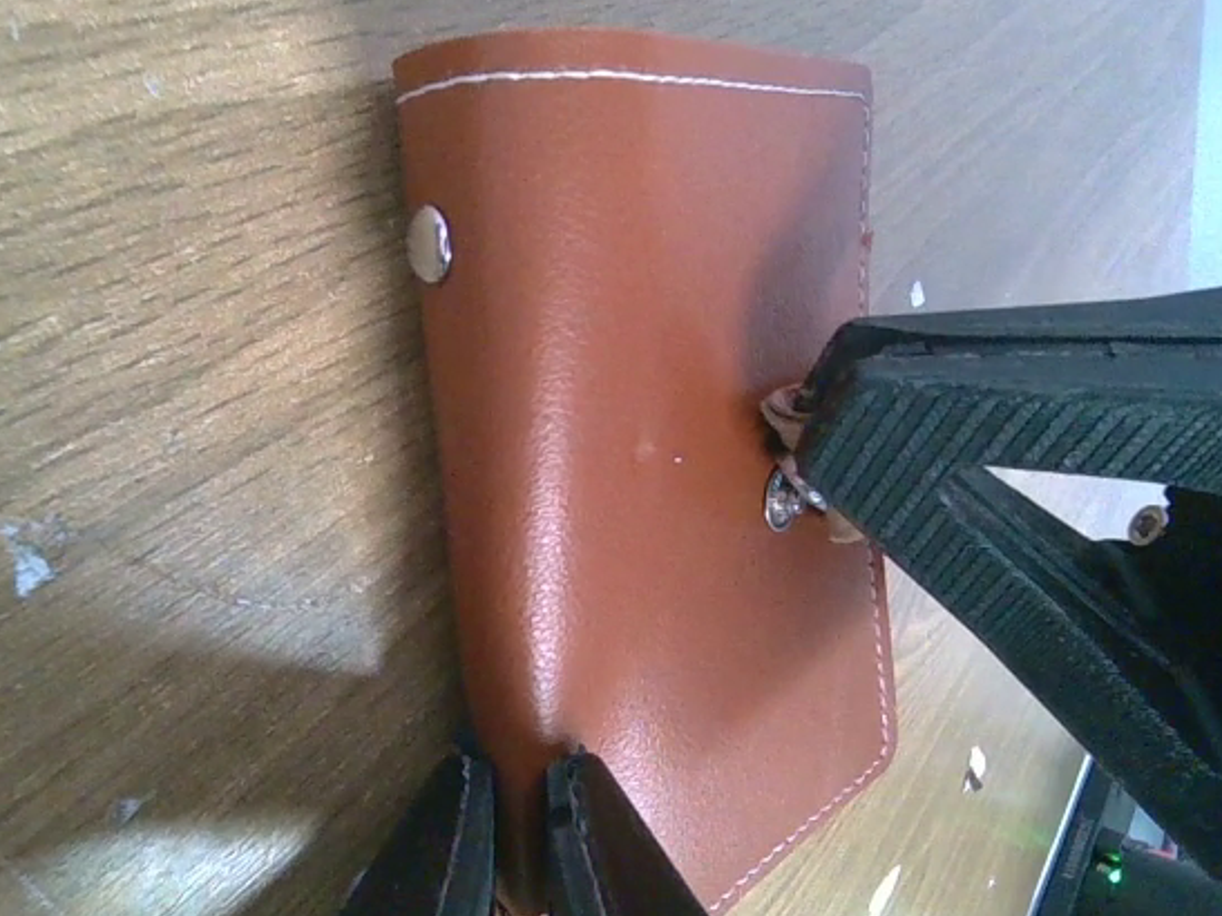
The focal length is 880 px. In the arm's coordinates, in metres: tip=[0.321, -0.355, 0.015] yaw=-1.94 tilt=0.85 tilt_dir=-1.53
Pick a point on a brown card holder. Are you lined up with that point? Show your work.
Brown card holder: pixel (651, 197)
Where the gripper would land if it went straight down: (517, 810)
Gap right in the image ≈ 0.006 m
Gap up in the image ≈ 0.064 m
Image right, in the arm's axes = (cos(yaw), sin(yaw)) = (cos(-1.94), sin(-1.94)) = (-0.361, -0.933)
Image up, in the arm's axes = (-sin(yaw), cos(yaw)) = (0.933, -0.361)
Move = gap right * image right + gap up * image up = 0.006 * (-0.361, -0.933) + 0.064 * (0.933, -0.361) = (0.058, -0.029) m
Goal = tip + move = (0.321, -0.355) + (0.058, -0.029) = (0.379, -0.384) m
Distance to move = sqrt(0.058^2 + (-0.029)^2) = 0.065 m
Lined up (within 0.02 m)? 0.065 >= 0.02, so no
